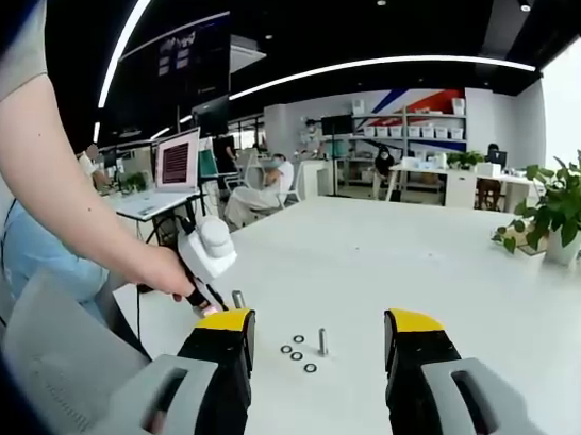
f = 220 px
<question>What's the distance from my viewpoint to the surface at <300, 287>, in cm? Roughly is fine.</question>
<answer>49</answer>
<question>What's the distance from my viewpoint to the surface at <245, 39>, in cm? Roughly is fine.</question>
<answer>260</answer>
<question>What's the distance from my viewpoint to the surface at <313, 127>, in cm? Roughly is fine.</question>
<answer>537</answer>
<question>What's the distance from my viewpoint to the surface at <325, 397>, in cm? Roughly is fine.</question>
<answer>22</answer>
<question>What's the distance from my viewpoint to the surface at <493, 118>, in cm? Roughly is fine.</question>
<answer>309</answer>
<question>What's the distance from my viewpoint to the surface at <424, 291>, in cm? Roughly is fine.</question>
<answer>40</answer>
